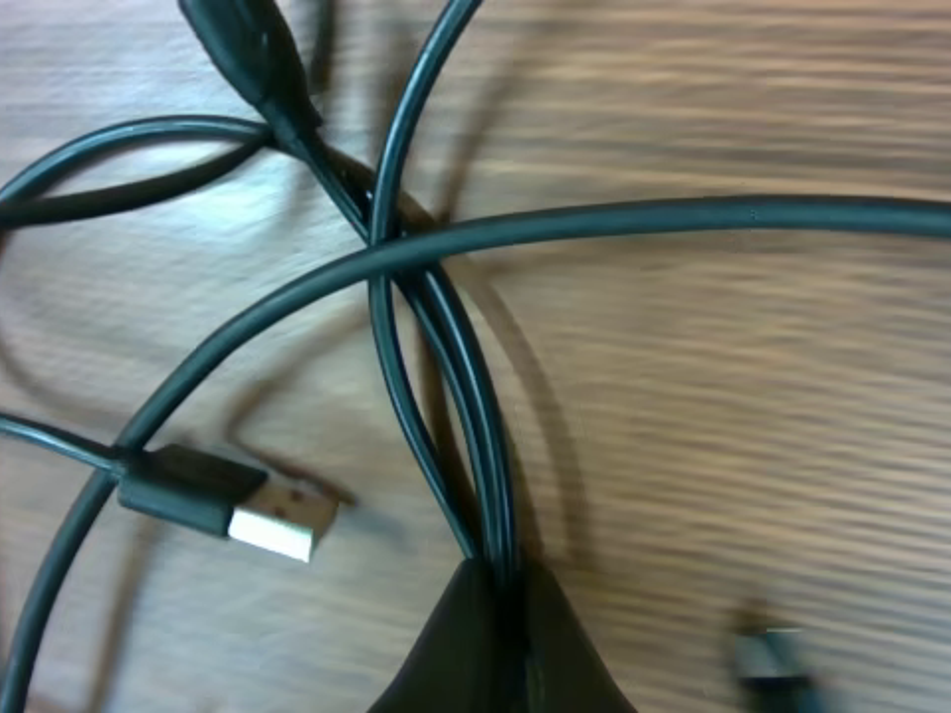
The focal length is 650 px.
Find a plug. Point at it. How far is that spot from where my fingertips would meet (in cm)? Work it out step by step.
Where the fingertips would meet: pixel (505, 591), depth ≈ 9.5 cm
Plug: pixel (189, 486), depth ≈ 9.6 cm
Forward = object depth - fingertip depth = 9.6 - 9.5 = 0.1 cm
Right of the fingertips ≈ -4.8 cm
Down from the fingertips ≈ -1.5 cm
Distance = sqrt(forward^2 + right^2 + down^2) = sqrt(0.1^2 + (-4.8)^2 + (-1.5)^2) = 5.0 cm
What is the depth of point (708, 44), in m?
0.09
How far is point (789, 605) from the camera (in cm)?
8.9
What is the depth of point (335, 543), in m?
0.10
